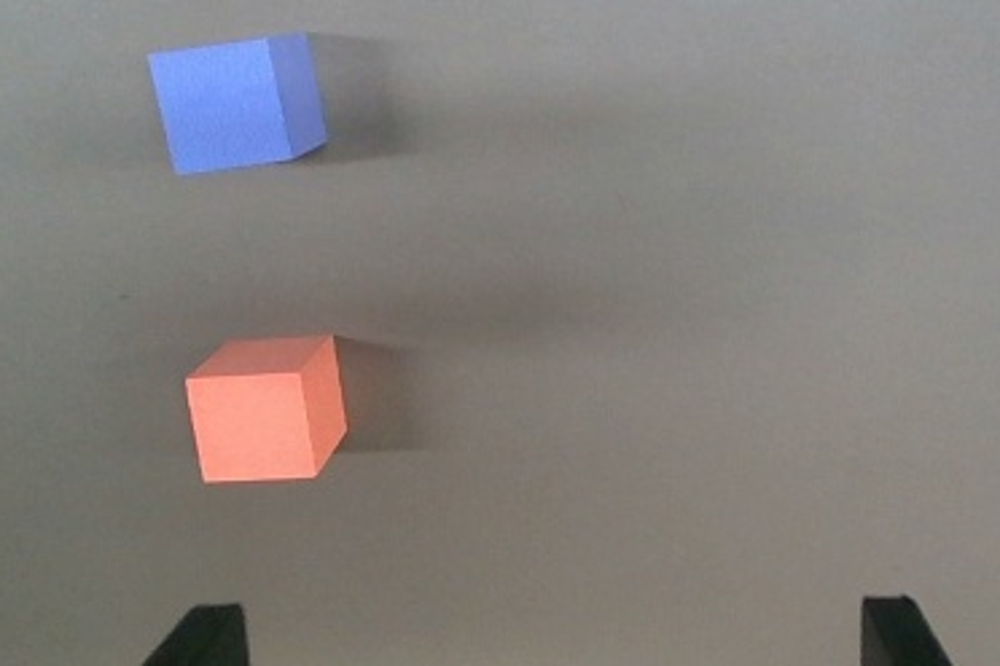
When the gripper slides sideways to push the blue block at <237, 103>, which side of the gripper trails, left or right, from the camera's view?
Right.
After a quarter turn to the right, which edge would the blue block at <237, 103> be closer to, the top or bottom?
Top.
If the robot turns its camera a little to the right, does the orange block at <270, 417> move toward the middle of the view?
No.
